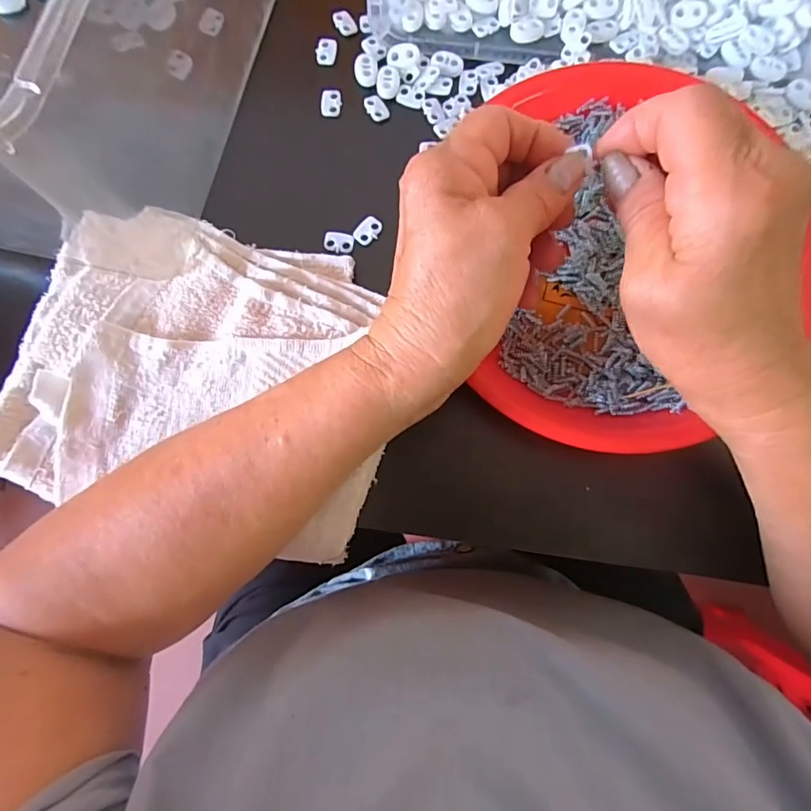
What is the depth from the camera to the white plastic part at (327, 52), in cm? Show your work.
Opposite edges: (326, 38), (326, 66)
True size across the view ≈ 1.9 cm
Apparent size = 66 − 38 = 28 px
Focal length ≈ 480 px
Depth = focal length × true size ÷ apparent size = 480 × 1.9 ÷ 28 = 32.6 cm
